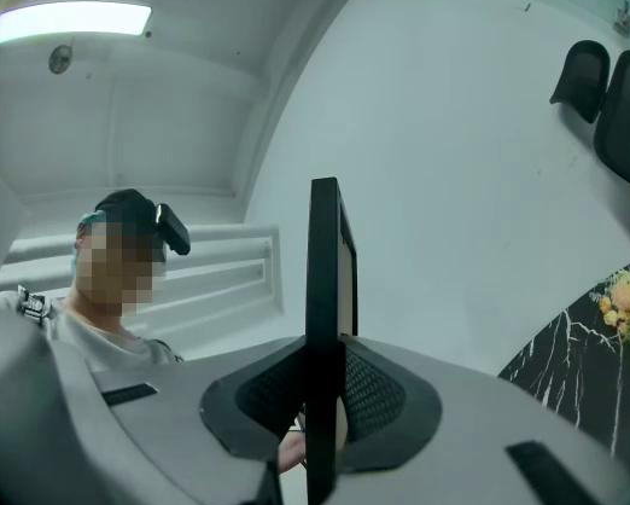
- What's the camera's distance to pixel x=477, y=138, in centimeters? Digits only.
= 43.1
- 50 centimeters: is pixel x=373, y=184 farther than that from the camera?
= Yes.
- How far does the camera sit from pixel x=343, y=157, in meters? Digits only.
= 0.840
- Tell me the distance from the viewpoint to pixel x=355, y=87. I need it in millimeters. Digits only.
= 715
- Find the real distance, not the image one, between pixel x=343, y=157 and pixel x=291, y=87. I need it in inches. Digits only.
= 43.9
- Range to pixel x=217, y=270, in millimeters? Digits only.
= 1280
